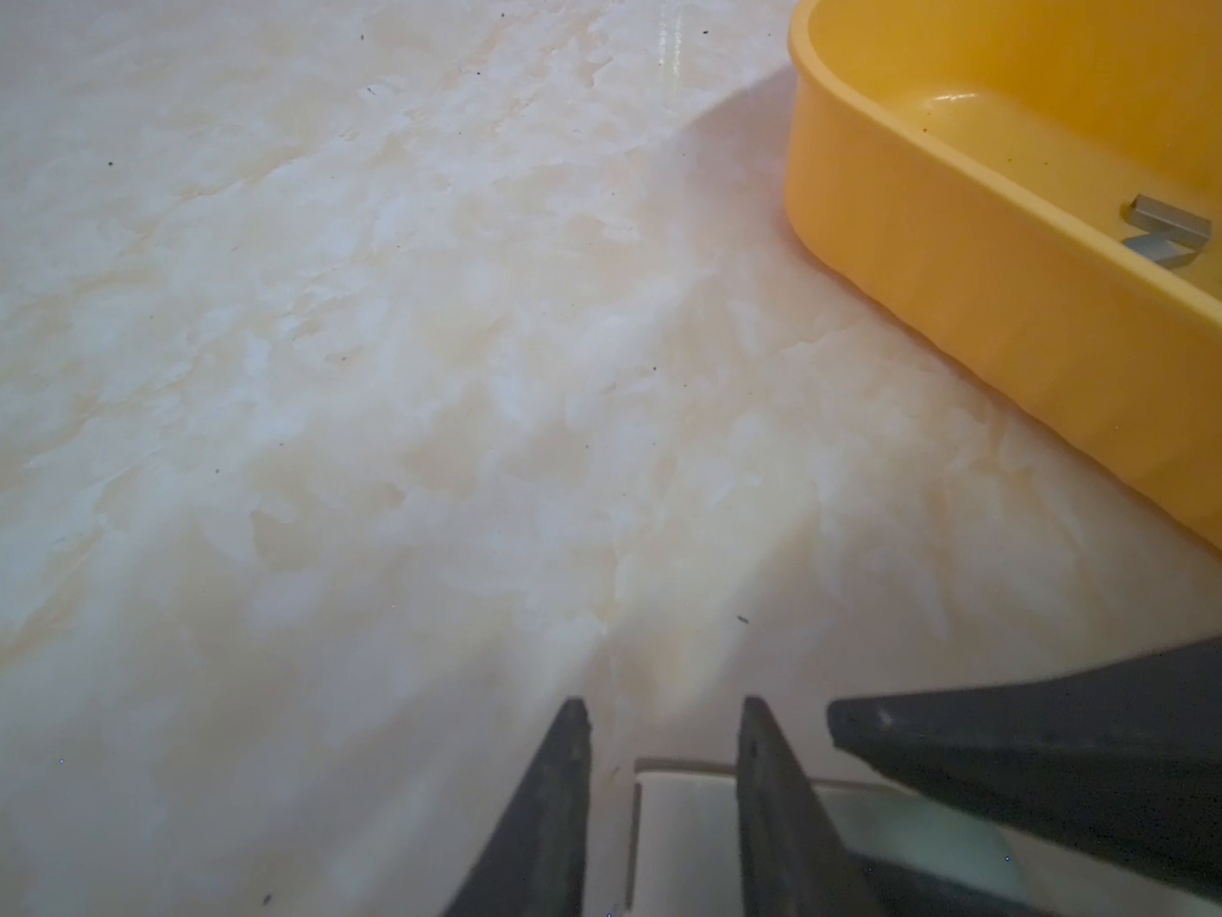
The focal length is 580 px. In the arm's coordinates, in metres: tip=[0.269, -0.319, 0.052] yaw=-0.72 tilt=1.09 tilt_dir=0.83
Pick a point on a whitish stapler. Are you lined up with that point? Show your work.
Whitish stapler: pixel (687, 823)
Where the gripper would land, going straight down: (648, 764)
Gap right in the image ≈ 0.009 m
Gap up in the image ≈ -0.010 m
Image right, in the arm's axes = (cos(yaw), sin(yaw)) = (cos(-0.72), sin(-0.72)) = (0.752, -0.659)
Image up, in the arm's axes = (-sin(yaw), cos(yaw)) = (0.659, 0.752)
Move = gap right × image right + gap up × image up = 0.009 × (0.752, -0.659) + (-0.010) × (0.659, 0.752) = (0.000, -0.013) m
New position = tip + move = (0.269, -0.319) + (0.000, -0.013) = (0.269, -0.332) m
Length of the move = √(0.000² + (-0.013)²) = 0.013 m
Lined up (within 0.02 m)? 0.013 < 0.02, so yes
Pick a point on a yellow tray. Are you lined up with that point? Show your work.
Yellow tray: pixel (1019, 257)
Where the gripper would land, going straight down: (648, 764)
Gap right in the image ≈ 0.094 m
Gap up in the image ≈ 0.099 m
Image right, in the arm's axes = (cos(yaw), sin(yaw)) = (cos(-0.72), sin(-0.72)) = (0.752, -0.659)
Image up, in the arm's axes = (-sin(yaw), cos(yaw)) = (0.659, 0.752)
Move = gap right × image right + gap up × image up = 0.094 × (0.752, -0.659) + 0.099 × (0.659, 0.752) = (0.136, 0.013) m
New position = tip + move = (0.269, -0.319) + (0.136, 0.013) = (0.405, -0.306) m
Length of the move = √(0.136² + 0.013²) = 0.137 m
Lined up (within 0.02 m)? 0.137 ≥ 0.02, so no
